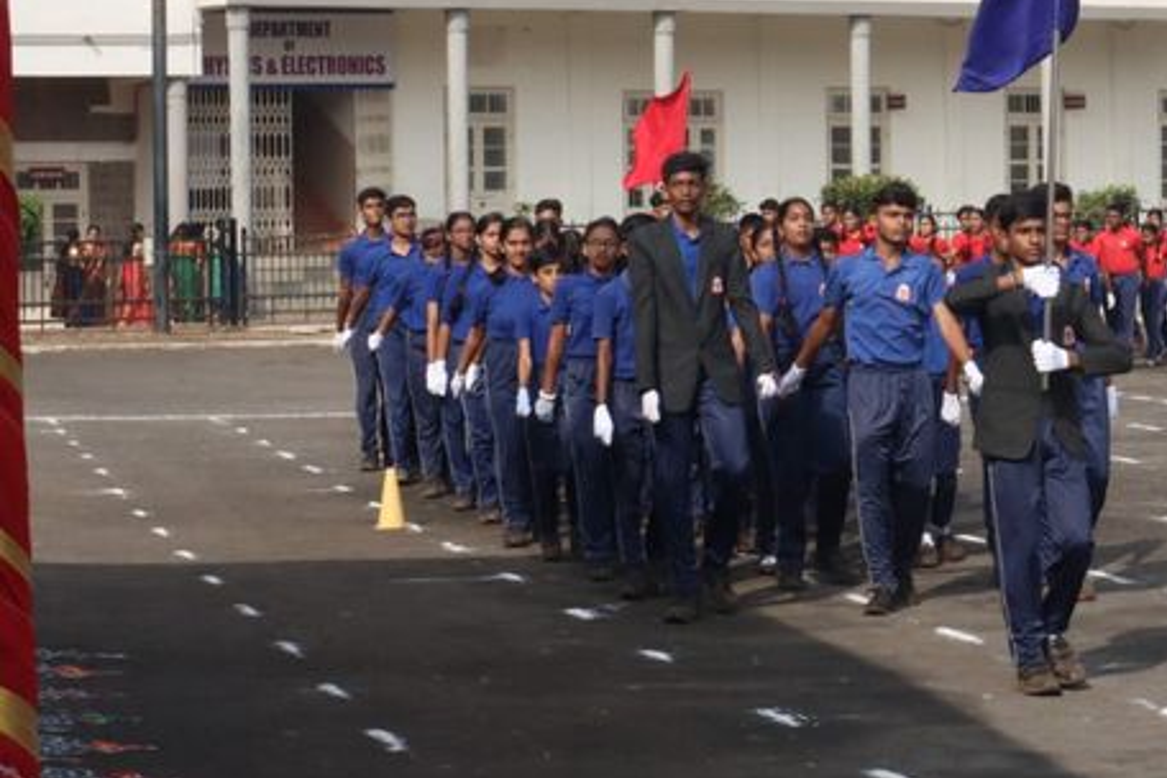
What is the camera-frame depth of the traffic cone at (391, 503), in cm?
2054.7
